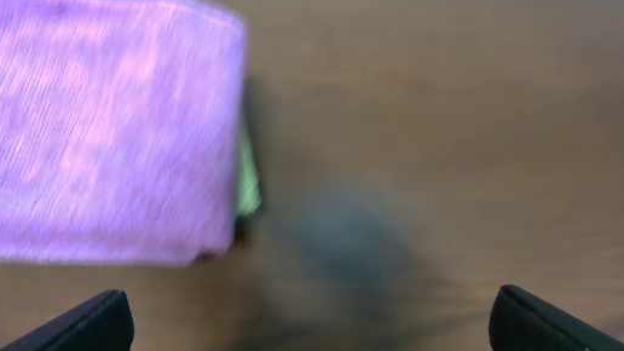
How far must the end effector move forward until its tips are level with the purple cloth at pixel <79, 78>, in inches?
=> 5.0 inches
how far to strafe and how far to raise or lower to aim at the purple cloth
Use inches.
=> left: 4.5 inches, then up: 1.0 inches
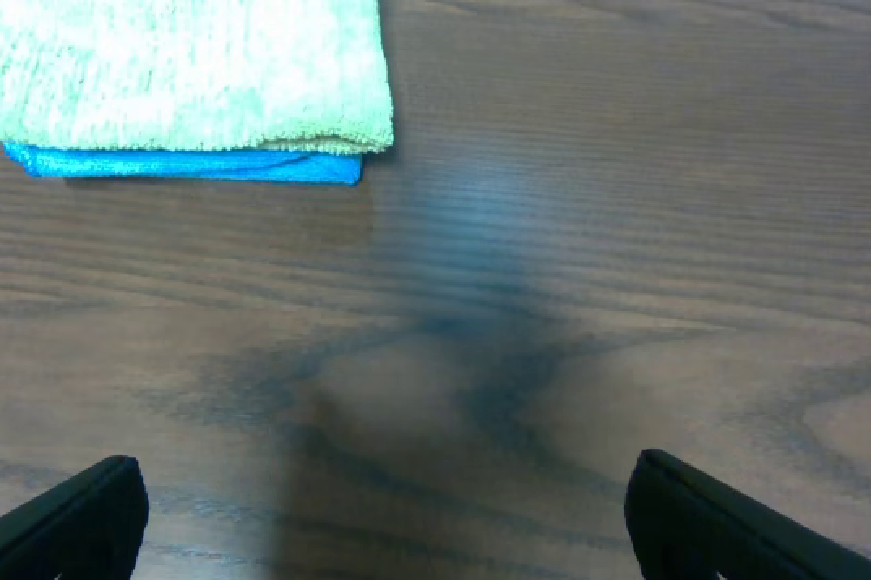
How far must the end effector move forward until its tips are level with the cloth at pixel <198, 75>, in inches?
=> 6.1 inches
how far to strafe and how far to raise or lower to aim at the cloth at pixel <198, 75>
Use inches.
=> left: 2.8 inches, then up: 2.3 inches
